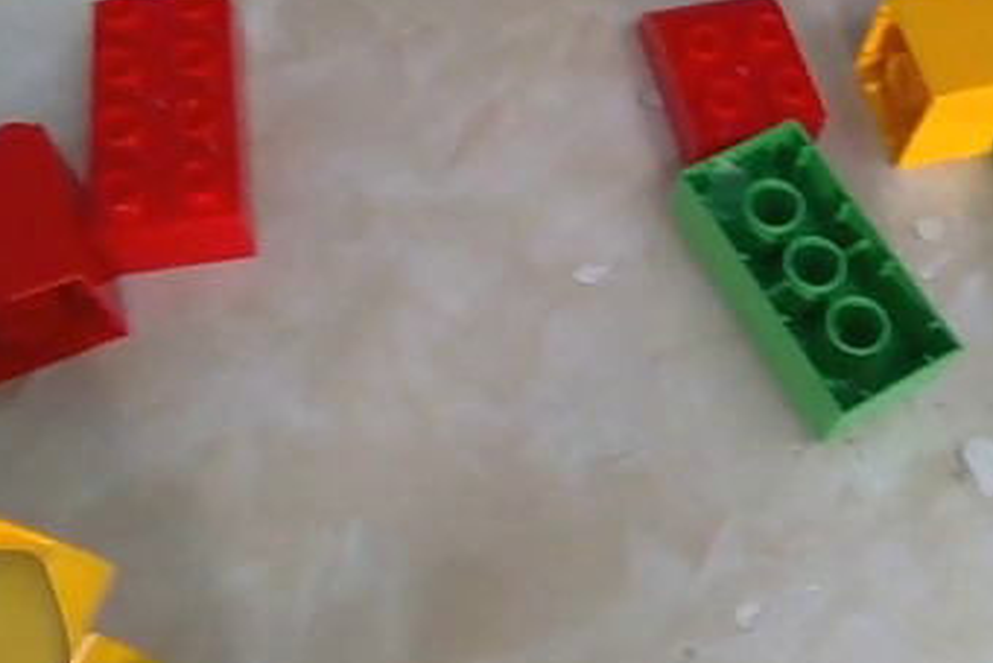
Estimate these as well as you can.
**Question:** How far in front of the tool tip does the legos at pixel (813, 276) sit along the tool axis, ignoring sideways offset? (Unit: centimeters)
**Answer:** 15.0 cm

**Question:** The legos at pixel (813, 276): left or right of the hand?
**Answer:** right

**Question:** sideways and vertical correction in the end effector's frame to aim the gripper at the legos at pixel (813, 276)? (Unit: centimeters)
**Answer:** right: 4.0 cm / down: 5.3 cm

